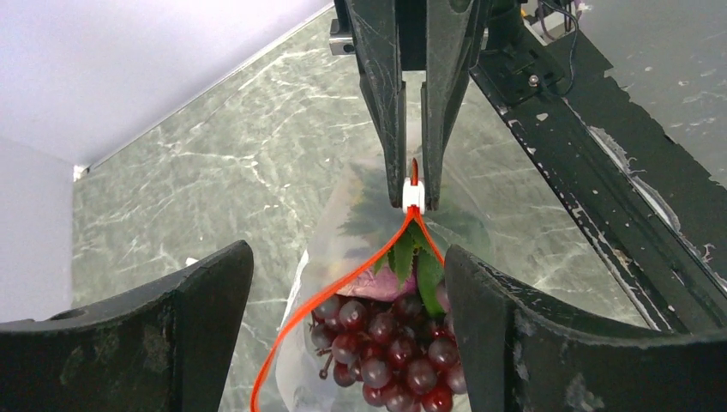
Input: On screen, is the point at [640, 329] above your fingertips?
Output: no
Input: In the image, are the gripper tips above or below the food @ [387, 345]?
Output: above
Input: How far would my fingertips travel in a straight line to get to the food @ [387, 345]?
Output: 0.131m
